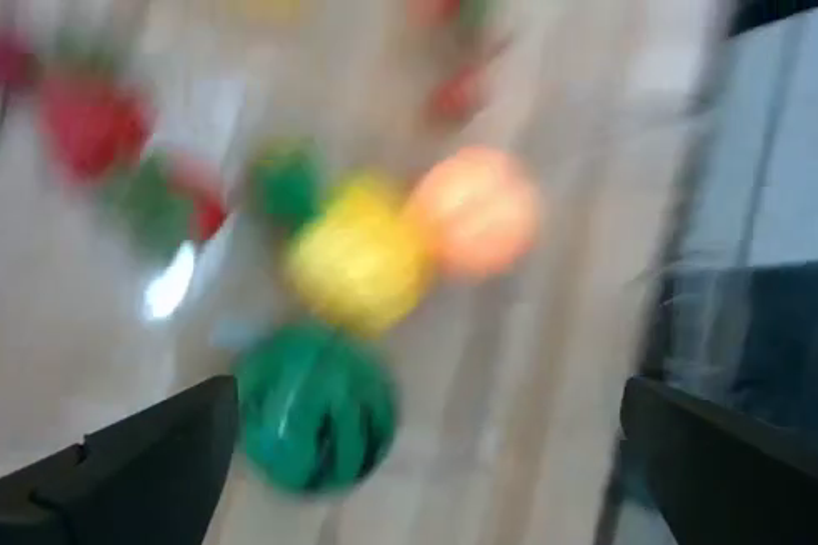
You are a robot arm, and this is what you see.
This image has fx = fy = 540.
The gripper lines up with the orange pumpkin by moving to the right.
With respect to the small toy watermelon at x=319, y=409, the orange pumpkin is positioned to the right in the frame.
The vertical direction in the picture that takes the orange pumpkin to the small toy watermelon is down.
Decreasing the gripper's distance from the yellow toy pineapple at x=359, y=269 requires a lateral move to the left.
